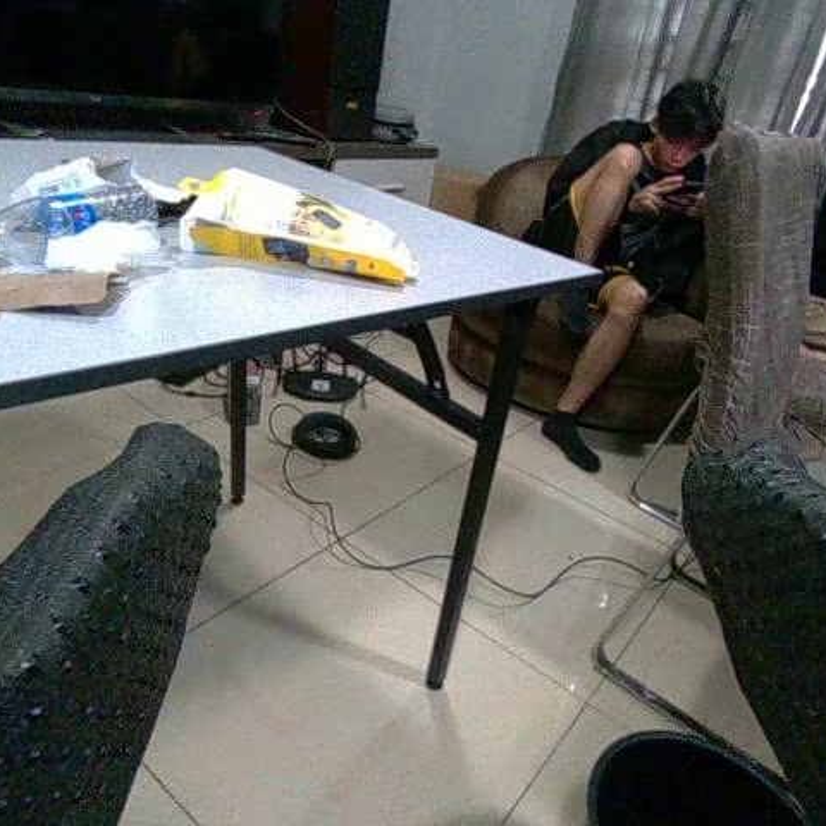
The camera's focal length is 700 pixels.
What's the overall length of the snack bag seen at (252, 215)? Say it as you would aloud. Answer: Nineteen centimetres
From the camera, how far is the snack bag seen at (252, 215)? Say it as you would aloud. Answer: Sixty-one centimetres
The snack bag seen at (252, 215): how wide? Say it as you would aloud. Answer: Six centimetres
